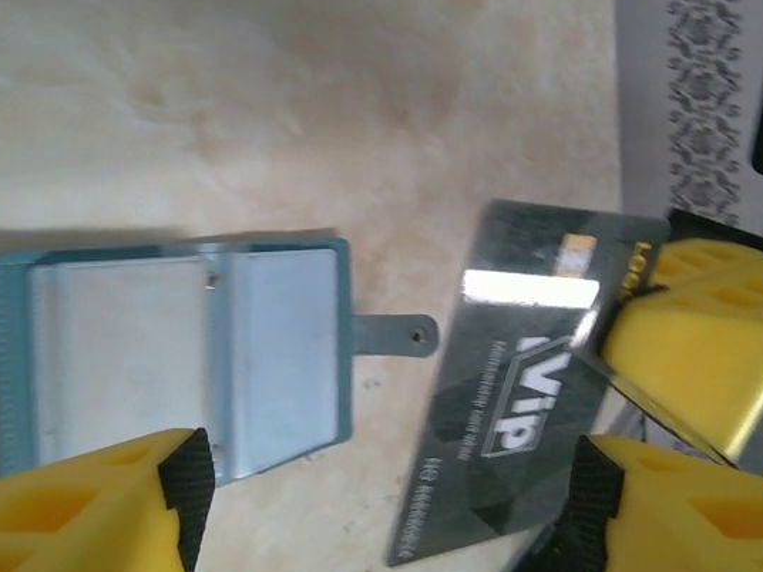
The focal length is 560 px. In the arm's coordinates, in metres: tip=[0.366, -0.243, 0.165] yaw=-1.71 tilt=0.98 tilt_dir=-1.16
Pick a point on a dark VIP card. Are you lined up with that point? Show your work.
Dark VIP card: at (550, 272)
Going straight down, the gripper lands at: (60, 359)
Error right in the picture ≈ 0.033 m
Error up in the picture ≈ 0.031 m
Picture right, in the arm's axes = (cos(yaw), sin(yaw)) = (cos(-1.71), sin(-1.71)) = (-0.139, -0.990)
Picture up, in the arm's axes = (-sin(yaw), cos(yaw)) = (0.990, -0.139)
Move = error right × picture right + error up × picture up = 0.033 × (-0.139, -0.990) + 0.031 × (0.990, -0.139) = (0.026, -0.037) m
Target = tip + move = (0.366, -0.243) + (0.026, -0.037) = (0.392, -0.280) m
Length of the move = √(0.026² + (-0.037)²) = 0.045 m
Lined up (within 0.02 m)? 0.045 ≥ 0.02, so no
